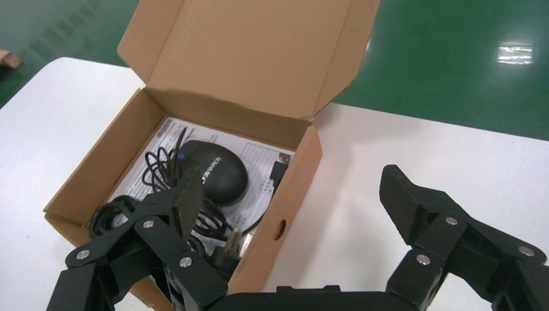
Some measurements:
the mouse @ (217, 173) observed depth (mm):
244
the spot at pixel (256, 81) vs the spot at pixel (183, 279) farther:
spot at pixel (256, 81)
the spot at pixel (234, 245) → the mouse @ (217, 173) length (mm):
62
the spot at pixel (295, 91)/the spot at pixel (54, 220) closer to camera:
spot at pixel (295, 91)
